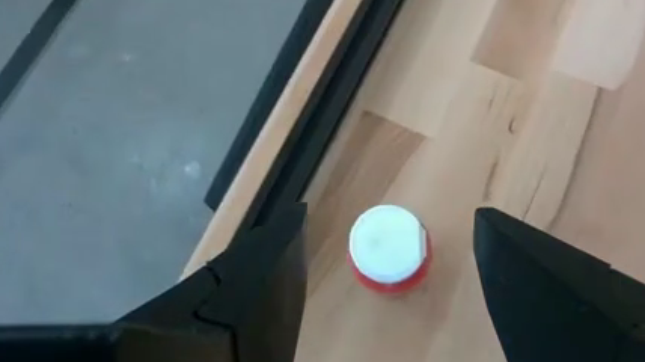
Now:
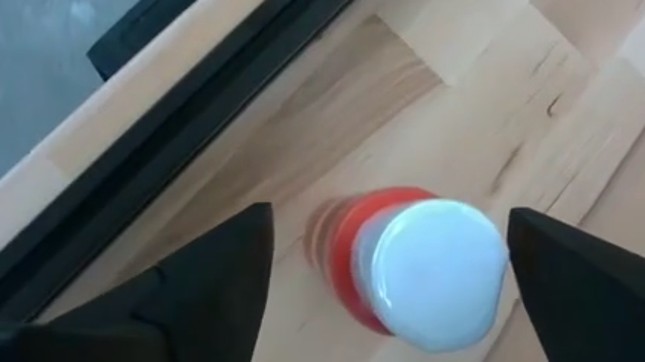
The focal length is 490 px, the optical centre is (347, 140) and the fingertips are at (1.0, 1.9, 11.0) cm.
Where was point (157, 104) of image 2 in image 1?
[247, 213]
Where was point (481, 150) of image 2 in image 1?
[468, 172]
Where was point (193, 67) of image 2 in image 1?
[261, 184]
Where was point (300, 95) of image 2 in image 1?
[333, 179]
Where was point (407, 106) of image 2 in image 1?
[406, 161]
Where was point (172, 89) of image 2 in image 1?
[252, 202]
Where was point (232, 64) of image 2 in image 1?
[284, 173]
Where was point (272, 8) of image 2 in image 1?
[299, 127]
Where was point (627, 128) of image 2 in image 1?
[577, 120]
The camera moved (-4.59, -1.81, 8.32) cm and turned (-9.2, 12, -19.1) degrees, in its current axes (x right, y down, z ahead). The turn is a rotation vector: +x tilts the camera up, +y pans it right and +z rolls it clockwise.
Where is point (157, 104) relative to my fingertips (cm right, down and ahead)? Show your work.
In image 1: (247, 213)
Lens distortion: small
Without the rotation = (247, 213) rotated by (9.2, -12, 19.1) degrees = (129, 80)
Parallax in x = 129 - 157 = -28 px
Pixels from centre = 129 - 347 = -218 px
Depth = (focal length × move right - pixels from centre × move ahead) / parallax = (490 × (-4.59) - (-218) × 8.32) / (-28) = (-2249.1 - (-1813.76)) / (-28) = -435.34 / (-28) = 15.5 cm
Right of the camera = (x - centre x) × depth / focal length = (157 - 347) × 15.5 / 490 = -6.0 cm
Down from the camera = (y - centre y) × depth / focal length = (104 - 140) × 15.5 / 490 = -1.1 cm
Offset = (right, down, depth) - fingertips = (-6.0, -1.1, 15.5) - (1.0, 1.9, 11.0) = (-7.0, -3.0, 4.5) cm
If I closed now, would that point be between the fingertips? no
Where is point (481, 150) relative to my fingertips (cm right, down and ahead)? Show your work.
In image 1: (468, 172)
Lens distortion: small
Without the rotation = (468, 172) rotated by (9.2, -12, 19.1) degrees = (361, 115)
Parallax in x = 361 - 481 = -120 px
Pixels from centre = 361 - 347 = 14 px
Depth = (focal length × move right - pixels from centre × move ahead) / parallax = (490 × (-4.59) - 14 × 8.32) / (-120) = (-2249.1 - 116.48) / (-120) = -2365.58 / (-120) = 19.7 cm
Right of the camera = (x - centre x) × depth / focal length = (481 - 347) × 19.7 / 490 = 5.4 cm
Down from the camera = (y - centre y) × depth / focal length = (150 - 140) × 19.7 / 490 = 0.4 cm
Offset = (right, down, depth) - fingertips = (5.4, 0.4, 19.7) - (1.0, 1.9, 11.0) = (4.4, -1.5, 8.7) cm
If I closed now, would that point be between the fingertips? no
